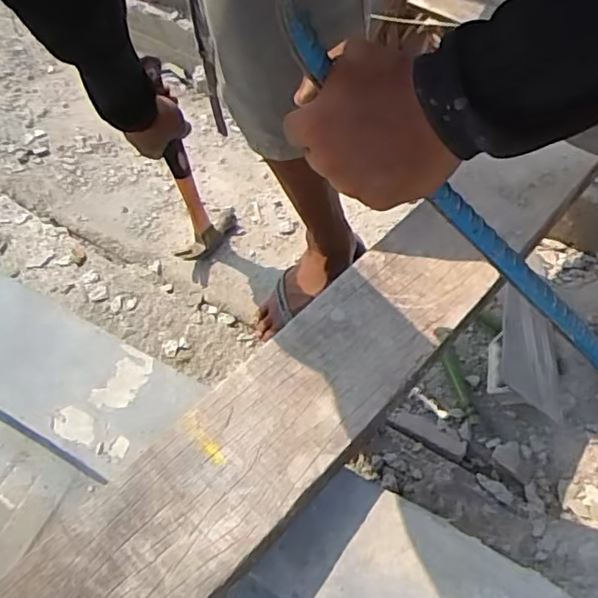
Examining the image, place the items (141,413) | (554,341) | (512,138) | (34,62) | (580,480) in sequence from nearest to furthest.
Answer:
(512,138), (141,413), (580,480), (554,341), (34,62)

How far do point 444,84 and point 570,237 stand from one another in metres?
0.64

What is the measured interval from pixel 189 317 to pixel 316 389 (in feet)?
0.97

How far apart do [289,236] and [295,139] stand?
524 mm

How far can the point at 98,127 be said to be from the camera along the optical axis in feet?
3.53

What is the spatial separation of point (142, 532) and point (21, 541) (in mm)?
208

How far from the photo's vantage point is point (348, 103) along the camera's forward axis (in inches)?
14.21

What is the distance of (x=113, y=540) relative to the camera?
1.398 ft

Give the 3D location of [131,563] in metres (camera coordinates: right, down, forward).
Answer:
(-0.120, 0.190, 0.416)

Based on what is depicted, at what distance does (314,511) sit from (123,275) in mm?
447

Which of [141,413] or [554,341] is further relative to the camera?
[554,341]

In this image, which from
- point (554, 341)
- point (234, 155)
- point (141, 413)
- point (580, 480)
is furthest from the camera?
point (234, 155)

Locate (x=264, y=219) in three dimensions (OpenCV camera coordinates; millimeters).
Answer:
(-56, -128, 935)

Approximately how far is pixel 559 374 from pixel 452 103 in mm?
522

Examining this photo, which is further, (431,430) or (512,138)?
(431,430)

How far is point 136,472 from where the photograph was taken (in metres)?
0.46

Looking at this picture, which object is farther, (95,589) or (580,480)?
(580,480)

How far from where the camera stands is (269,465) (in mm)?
462

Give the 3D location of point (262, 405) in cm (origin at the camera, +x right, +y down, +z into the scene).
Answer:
(-3.1, 9.0, 49.0)

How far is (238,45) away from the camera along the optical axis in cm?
49.1

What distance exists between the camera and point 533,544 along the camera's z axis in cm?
61.1

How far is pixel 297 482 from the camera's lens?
0.45 metres

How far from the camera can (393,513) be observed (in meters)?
0.49
